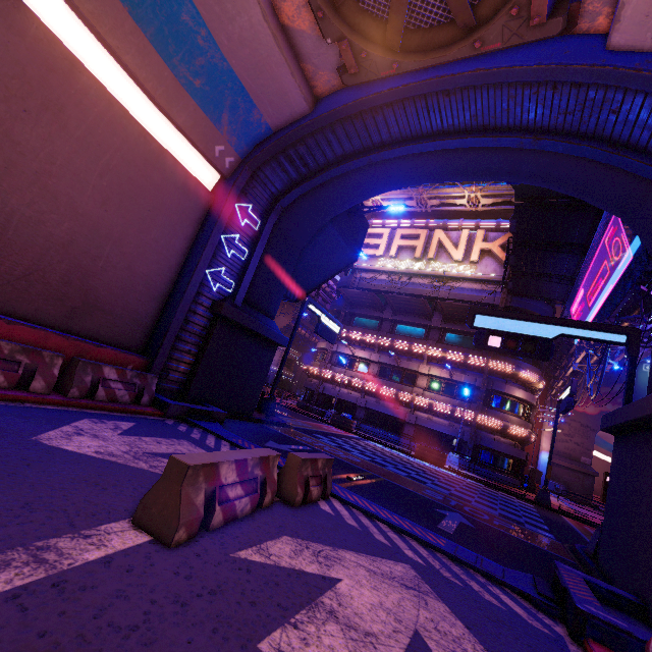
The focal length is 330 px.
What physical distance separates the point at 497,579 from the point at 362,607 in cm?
352

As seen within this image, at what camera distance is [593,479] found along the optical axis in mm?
38531

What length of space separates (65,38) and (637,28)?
1267 centimetres

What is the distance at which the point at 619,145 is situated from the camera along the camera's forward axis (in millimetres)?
8391

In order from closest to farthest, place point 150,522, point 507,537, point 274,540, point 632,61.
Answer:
point 150,522
point 274,540
point 632,61
point 507,537

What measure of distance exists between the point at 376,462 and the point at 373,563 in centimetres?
1122

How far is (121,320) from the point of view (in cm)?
1017

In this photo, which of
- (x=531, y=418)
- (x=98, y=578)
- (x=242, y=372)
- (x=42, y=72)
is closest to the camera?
(x=98, y=578)

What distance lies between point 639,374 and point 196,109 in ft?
174

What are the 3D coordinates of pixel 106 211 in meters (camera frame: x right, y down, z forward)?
(-6.22, -3.25, 9.24)

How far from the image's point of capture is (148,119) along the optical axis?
10016 mm

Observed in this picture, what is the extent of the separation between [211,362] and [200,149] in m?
7.46

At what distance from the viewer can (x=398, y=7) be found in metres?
7.72

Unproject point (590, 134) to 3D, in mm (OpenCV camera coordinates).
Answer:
(7102, -5132, 8758)

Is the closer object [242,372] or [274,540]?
[274,540]

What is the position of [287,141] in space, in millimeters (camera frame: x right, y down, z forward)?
(-1376, -6660, 11742)

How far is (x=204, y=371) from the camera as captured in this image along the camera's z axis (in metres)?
12.1

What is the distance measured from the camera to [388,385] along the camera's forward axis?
104 ft

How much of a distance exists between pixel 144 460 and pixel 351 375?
28.8 meters

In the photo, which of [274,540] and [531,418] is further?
[531,418]

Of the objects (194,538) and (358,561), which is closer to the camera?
(194,538)

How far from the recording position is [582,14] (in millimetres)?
7293

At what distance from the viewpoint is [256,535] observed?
4.39 m
